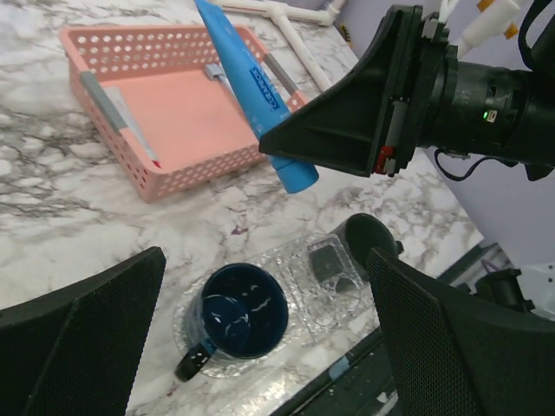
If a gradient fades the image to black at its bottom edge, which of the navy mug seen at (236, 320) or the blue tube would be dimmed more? the navy mug
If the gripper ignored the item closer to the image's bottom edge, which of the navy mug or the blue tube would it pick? the blue tube
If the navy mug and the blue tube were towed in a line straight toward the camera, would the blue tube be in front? yes
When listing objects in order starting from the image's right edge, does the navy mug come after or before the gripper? after
